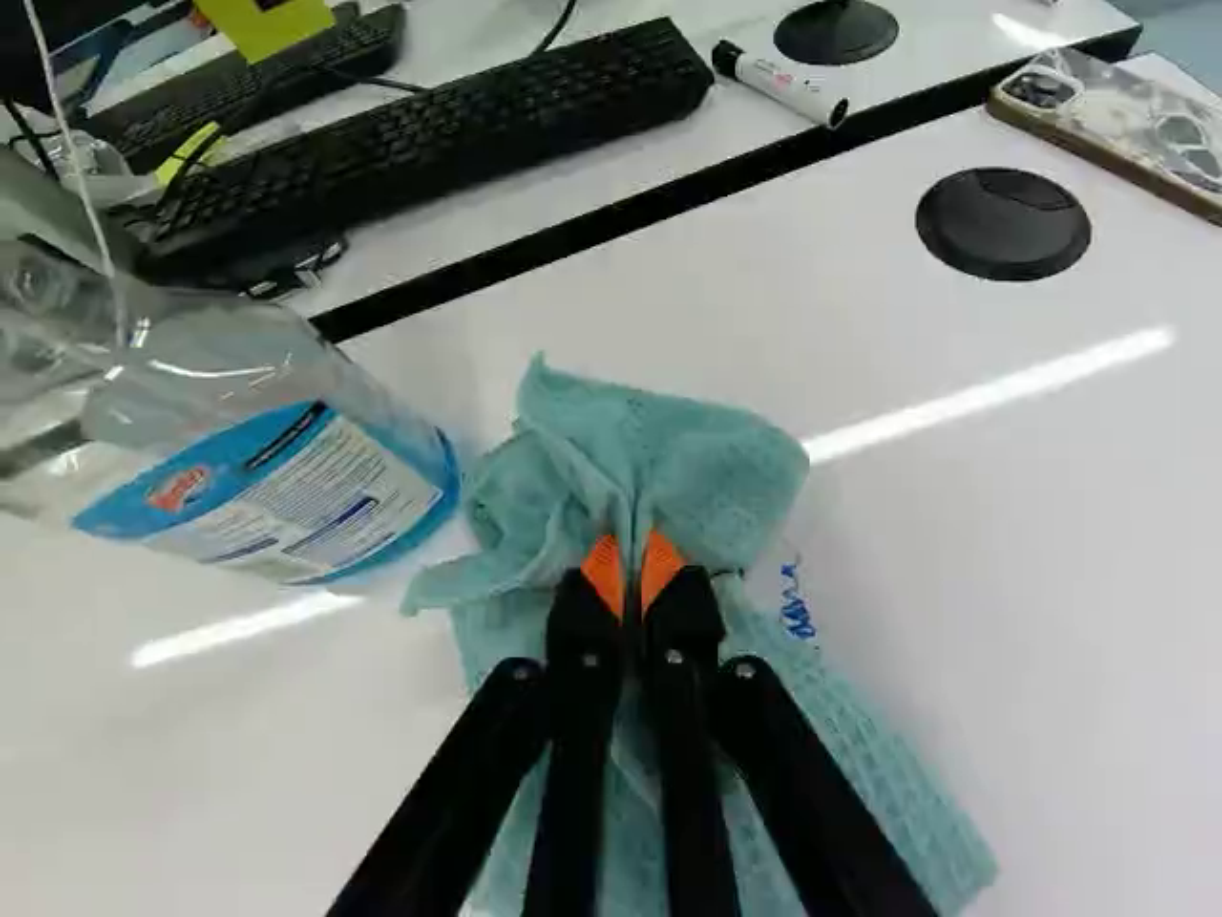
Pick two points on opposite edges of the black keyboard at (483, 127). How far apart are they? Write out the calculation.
Physical size ≈ 43.3 cm
Opposite edges: (151, 240), (697, 55)
Apparent size = sqrt((697 - 151)^2 + (240 - 55)^2) = 576 px
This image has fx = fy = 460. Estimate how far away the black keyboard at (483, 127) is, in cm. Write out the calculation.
Depth = focal length * physical size / apparent size = 460 * 43.3 / 576 = 34.6 cm
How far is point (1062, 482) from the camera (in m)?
0.20
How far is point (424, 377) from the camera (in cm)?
28.9
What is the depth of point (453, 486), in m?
0.24
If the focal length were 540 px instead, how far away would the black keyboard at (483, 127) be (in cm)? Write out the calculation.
Depth = focal length * physical size / apparent size = 540 * 43.3 / 576 = 40.6 cm
